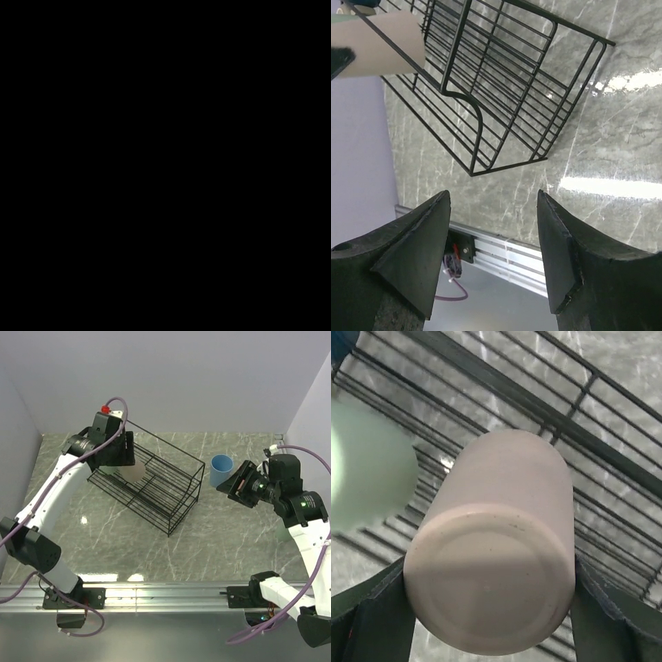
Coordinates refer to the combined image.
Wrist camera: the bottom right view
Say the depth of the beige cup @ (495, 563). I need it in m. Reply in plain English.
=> In camera coordinates, the beige cup @ (495, 563) has a depth of 0.113 m.
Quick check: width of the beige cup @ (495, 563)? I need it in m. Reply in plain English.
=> The true width of the beige cup @ (495, 563) is 0.056 m.
